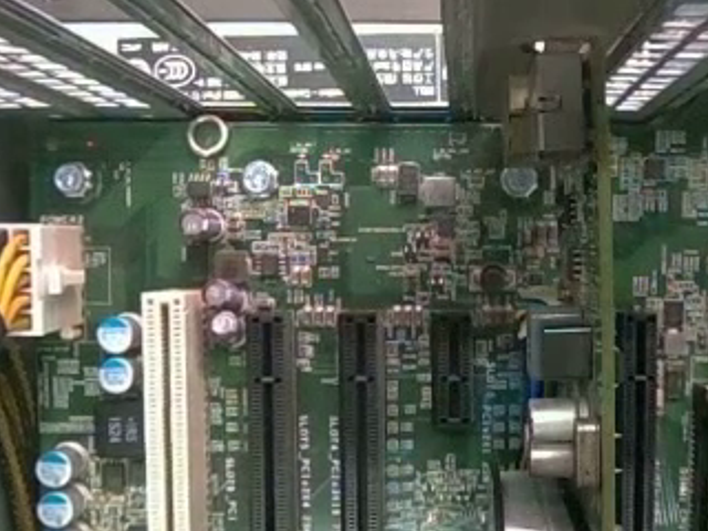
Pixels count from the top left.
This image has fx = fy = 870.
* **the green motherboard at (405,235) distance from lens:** 19.9 centimeters
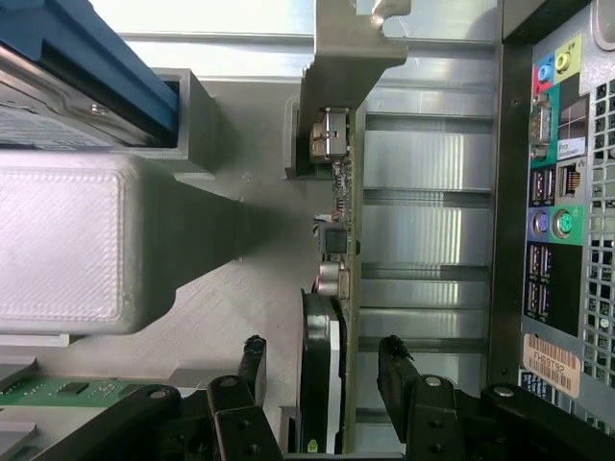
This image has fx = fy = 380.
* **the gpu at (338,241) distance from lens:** 12.3 centimeters
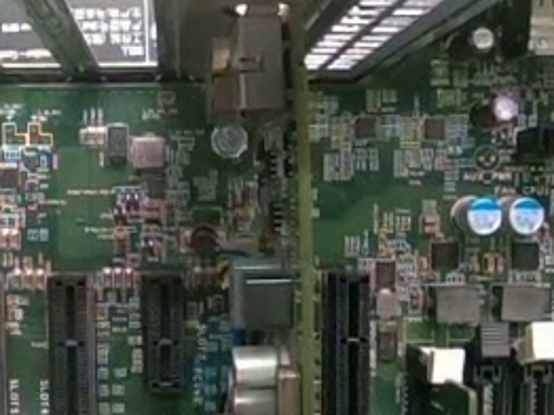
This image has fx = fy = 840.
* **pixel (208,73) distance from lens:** 18.0 centimeters
